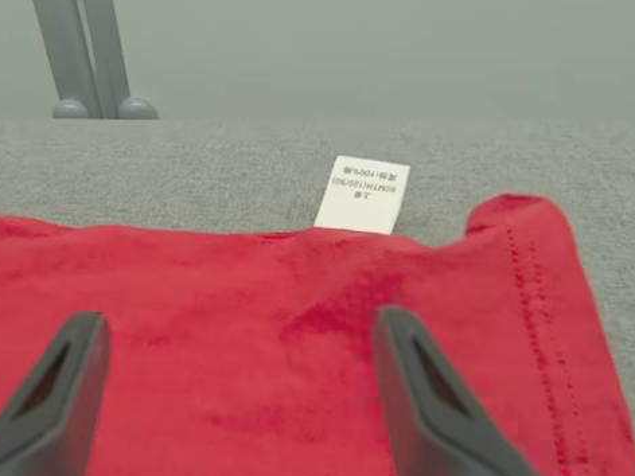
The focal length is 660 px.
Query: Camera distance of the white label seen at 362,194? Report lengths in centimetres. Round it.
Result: 24
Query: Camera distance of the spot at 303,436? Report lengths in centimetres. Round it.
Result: 17
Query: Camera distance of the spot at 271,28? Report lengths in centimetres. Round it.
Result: 61
